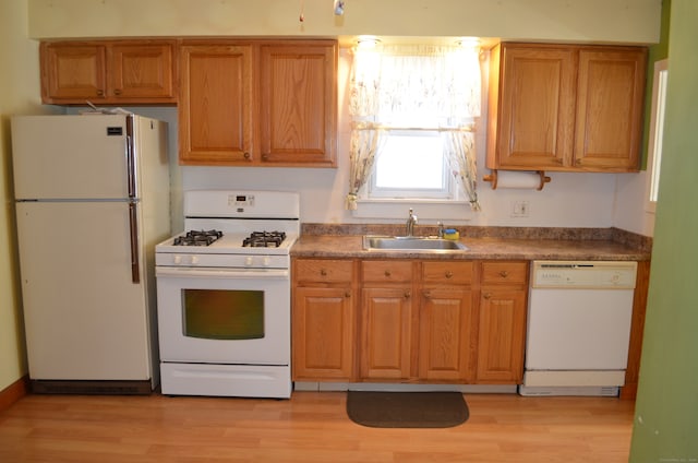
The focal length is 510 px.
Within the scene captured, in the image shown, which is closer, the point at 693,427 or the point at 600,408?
the point at 693,427

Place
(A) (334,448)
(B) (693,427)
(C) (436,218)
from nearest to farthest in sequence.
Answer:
(B) (693,427) → (A) (334,448) → (C) (436,218)

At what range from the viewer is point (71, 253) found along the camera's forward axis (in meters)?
2.93

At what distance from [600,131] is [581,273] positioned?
2.94 ft

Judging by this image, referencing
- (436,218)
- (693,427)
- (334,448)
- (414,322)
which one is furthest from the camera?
(436,218)

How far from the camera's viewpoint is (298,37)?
10.0 ft

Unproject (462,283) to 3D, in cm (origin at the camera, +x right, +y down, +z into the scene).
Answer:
(66, 30, 298)

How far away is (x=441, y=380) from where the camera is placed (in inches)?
120

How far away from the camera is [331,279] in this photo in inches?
117

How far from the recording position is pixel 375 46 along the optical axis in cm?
323

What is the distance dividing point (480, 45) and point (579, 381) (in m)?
2.15

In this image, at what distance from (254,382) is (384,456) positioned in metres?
0.92

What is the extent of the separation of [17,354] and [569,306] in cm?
327

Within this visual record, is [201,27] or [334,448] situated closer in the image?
[334,448]

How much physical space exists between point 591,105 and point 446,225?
45.9 inches

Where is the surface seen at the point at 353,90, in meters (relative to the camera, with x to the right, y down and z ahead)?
(0.03, -0.92, 3.32)

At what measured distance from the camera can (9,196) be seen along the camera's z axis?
2941 millimetres

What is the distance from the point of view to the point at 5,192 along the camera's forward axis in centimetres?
291

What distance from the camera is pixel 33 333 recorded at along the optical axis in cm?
299

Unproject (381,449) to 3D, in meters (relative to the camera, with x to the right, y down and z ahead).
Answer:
(0.16, 1.08, 2.54)

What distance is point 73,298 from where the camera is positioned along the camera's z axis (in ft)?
9.72

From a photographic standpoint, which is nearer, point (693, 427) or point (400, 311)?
point (693, 427)

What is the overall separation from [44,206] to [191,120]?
96 cm
